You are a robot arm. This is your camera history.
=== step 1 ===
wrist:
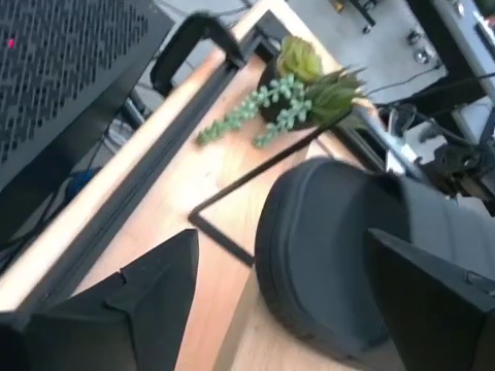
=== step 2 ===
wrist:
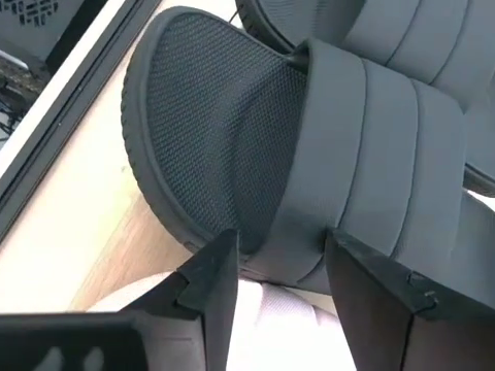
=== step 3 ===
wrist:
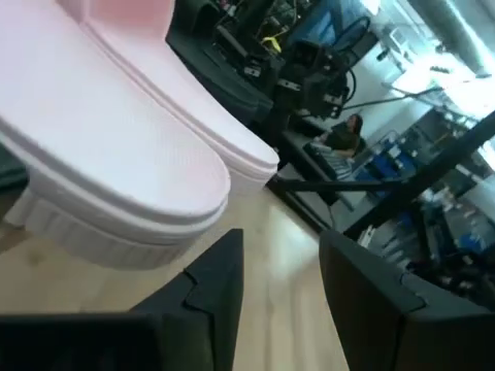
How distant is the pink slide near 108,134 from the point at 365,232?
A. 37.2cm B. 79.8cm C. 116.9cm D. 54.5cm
B
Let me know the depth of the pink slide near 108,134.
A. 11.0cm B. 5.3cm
A
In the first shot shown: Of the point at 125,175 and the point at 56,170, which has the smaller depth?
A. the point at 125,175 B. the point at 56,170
A
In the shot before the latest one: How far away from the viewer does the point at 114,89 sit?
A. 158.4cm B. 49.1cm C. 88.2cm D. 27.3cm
D
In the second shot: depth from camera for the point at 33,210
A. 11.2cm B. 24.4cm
B
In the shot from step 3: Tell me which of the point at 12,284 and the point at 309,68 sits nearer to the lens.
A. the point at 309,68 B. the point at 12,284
B
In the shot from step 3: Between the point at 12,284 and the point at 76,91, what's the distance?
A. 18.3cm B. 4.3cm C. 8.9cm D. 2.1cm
A
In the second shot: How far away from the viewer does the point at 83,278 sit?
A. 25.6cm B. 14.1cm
A
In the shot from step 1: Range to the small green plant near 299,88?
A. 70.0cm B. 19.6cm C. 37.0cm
C
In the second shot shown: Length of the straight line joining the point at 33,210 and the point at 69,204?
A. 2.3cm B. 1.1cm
A
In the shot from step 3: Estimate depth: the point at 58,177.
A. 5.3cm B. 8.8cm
B
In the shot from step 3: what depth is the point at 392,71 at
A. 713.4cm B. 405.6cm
B
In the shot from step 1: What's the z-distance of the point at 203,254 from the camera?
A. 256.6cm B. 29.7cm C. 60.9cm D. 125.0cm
B
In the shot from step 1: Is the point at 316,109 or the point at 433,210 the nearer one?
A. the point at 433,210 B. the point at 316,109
A
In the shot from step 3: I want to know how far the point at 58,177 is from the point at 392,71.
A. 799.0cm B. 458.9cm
B
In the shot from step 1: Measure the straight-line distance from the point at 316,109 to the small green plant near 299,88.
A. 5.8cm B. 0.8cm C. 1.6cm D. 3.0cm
D
